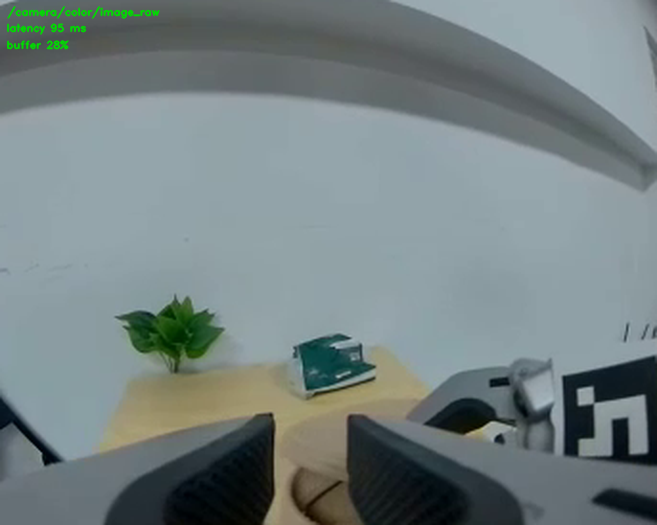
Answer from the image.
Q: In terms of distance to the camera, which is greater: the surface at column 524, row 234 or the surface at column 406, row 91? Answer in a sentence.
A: Of the surface at column 524, row 234 and the surface at column 406, row 91, the more remote from the camera is the surface at column 524, row 234.
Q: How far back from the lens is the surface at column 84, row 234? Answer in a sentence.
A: The distance between the lens and the surface at column 84, row 234 is 48 cm.
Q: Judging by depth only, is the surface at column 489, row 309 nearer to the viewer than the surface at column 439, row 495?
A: no
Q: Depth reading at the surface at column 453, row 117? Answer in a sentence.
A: The distance between the lens and the surface at column 453, row 117 is 70 cm.
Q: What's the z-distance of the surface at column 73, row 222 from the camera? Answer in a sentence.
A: The surface at column 73, row 222 is at a depth of 47 cm.
